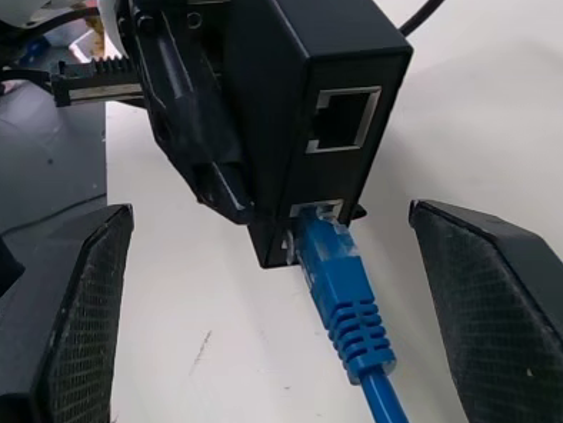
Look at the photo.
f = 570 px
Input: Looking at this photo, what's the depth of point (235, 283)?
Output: 23.8 centimeters.
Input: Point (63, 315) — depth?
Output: 6.5 centimeters.
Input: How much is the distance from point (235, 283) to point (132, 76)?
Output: 10.3 centimeters.
